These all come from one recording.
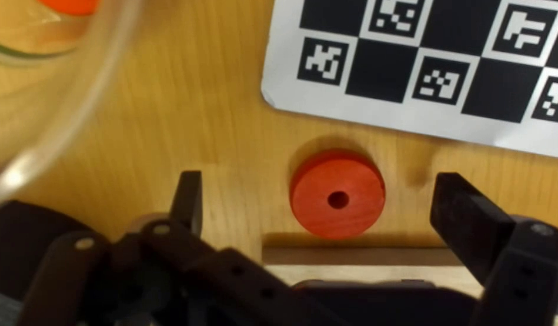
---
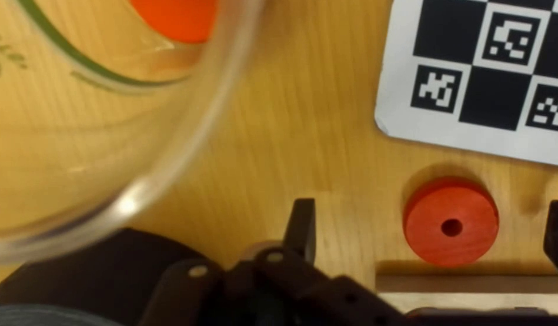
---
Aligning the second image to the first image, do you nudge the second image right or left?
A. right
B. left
B.
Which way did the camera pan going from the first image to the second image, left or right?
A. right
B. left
B.
